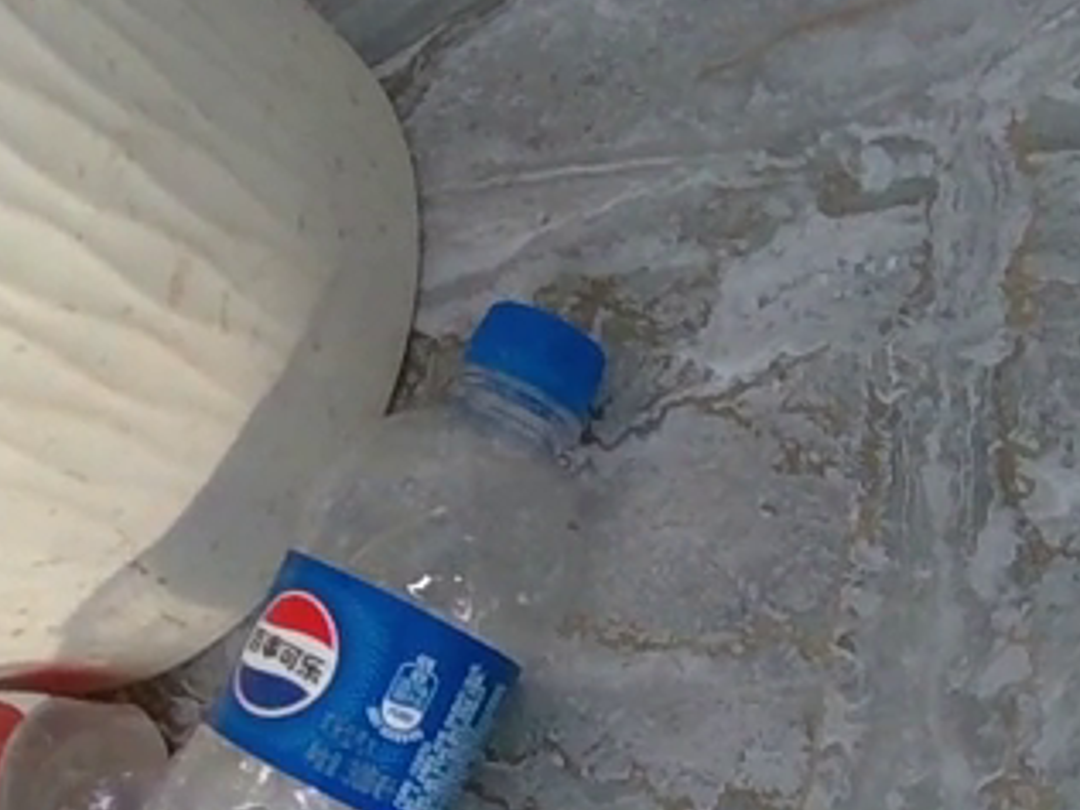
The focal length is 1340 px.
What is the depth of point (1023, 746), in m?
0.244
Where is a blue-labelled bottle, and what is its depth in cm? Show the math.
Location: (367, 688)
Opposite edges: (270, 590), (494, 715)
Size in the image = √((494 - 270)² + (715 - 590)²) = 257 px
Actual size ≈ 5.3 cm
Depth = focal length × actual size / size in the image = 1340 × 5.3 / 257 = 27.6 cm
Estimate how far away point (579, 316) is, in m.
0.322
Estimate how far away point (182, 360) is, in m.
0.273
